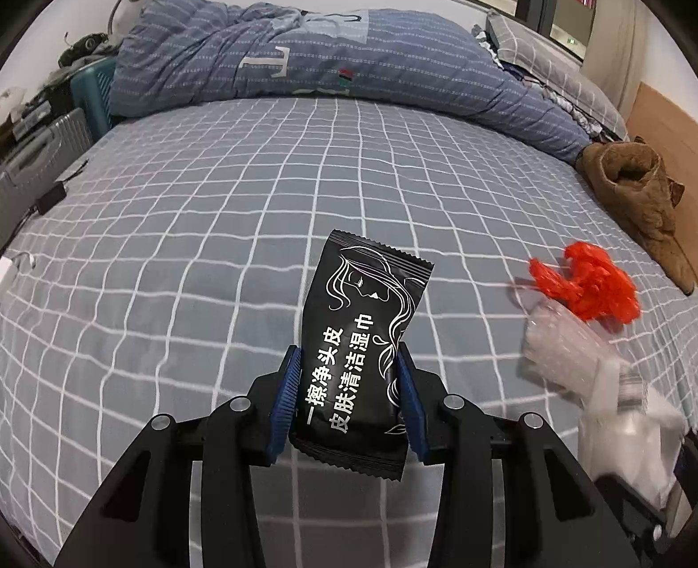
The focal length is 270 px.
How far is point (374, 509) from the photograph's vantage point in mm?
116

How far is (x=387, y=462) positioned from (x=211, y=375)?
123 mm

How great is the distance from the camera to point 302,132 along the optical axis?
424 mm

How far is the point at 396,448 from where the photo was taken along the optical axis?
9.1cm

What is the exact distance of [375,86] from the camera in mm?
549

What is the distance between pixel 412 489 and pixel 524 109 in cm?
86.7

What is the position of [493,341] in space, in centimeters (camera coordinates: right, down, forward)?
(11.6, 4.6, 19.6)

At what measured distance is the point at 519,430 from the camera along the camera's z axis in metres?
0.060

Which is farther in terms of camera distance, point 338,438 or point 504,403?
point 504,403

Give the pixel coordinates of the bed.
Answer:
(192, 227)

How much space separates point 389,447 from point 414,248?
0.638 feet

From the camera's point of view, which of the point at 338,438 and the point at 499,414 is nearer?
the point at 338,438

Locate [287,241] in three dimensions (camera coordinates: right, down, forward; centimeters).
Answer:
(-5.4, -3.8, 23.8)

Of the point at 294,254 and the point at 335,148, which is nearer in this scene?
the point at 294,254

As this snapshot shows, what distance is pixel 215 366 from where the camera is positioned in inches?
6.24

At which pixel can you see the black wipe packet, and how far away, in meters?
[361,346], 0.111 meters

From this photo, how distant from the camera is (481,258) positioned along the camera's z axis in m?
0.257

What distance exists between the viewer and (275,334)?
18.0 centimetres

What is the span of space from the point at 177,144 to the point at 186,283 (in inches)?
14.39
